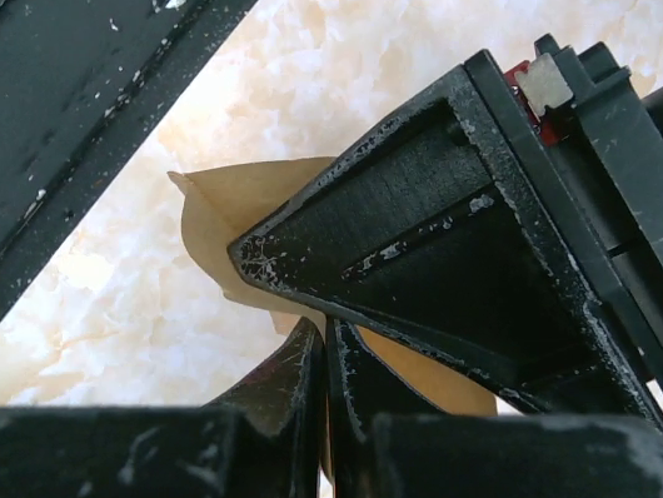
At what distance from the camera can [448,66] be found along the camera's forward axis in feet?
1.012

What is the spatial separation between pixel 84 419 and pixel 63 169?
0.253 metres

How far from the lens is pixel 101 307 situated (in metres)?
0.275

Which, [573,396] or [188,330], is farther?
[188,330]

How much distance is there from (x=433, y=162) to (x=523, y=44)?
0.267 meters

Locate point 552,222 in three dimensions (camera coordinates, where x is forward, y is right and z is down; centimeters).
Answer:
(9.2, 4.2, -0.5)

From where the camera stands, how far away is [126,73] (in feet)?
0.815

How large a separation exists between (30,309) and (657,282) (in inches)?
11.13

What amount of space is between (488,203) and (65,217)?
23.7 centimetres

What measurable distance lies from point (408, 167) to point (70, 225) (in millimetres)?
222

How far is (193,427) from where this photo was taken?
0.033 meters

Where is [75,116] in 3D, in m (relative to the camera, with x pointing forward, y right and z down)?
(0.245, -0.128, -0.066)

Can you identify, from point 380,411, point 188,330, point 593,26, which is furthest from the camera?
point 593,26

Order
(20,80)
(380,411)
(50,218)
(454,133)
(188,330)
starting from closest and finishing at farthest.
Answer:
(380,411)
(454,133)
(20,80)
(50,218)
(188,330)

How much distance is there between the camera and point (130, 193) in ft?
0.872

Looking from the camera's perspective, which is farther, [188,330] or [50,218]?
[188,330]

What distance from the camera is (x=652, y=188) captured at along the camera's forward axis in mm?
92

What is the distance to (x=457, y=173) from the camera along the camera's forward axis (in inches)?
4.06

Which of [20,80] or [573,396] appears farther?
[20,80]

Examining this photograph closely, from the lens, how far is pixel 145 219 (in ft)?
0.891

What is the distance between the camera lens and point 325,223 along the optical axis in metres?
0.123

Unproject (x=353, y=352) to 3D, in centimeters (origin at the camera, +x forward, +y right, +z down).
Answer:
(10.4, 0.5, 2.2)

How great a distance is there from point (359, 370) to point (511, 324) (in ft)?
0.121
